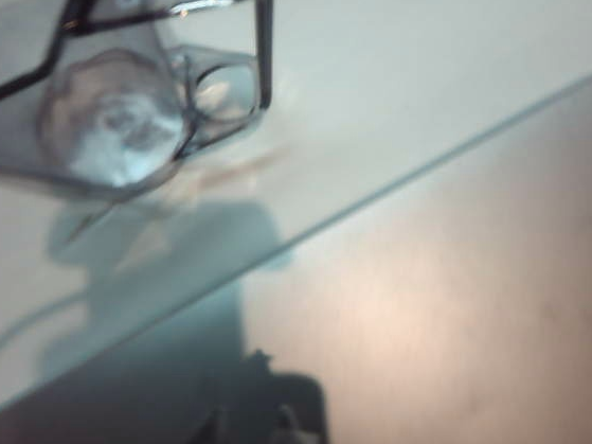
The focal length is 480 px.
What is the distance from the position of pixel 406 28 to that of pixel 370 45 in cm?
1.6

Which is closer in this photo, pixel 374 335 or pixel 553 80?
pixel 374 335

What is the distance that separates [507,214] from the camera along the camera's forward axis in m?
0.161

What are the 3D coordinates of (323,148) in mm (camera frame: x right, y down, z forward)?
(11, -28, 188)

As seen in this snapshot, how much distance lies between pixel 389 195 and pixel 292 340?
2.29 inches

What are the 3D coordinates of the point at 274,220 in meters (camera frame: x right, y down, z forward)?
(-0.008, 0.000, 0.184)

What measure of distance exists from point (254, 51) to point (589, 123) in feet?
0.407

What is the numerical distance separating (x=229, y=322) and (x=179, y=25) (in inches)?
4.71

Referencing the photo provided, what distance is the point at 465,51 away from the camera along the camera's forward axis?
0.191 metres

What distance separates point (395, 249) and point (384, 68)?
0.076 metres

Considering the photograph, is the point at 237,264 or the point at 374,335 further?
the point at 237,264

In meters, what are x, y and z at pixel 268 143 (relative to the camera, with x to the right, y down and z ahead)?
(-0.011, -0.031, 0.188)

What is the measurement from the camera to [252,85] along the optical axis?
0.627 feet

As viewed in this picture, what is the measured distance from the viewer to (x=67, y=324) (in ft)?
0.595

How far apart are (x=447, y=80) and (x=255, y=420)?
14.4 centimetres

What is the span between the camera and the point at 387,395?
0.155 m

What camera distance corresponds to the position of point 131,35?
0.638ft

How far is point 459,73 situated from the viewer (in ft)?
0.623

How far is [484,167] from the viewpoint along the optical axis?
0.163 metres

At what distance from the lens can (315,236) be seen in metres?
0.161

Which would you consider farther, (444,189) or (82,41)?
(82,41)
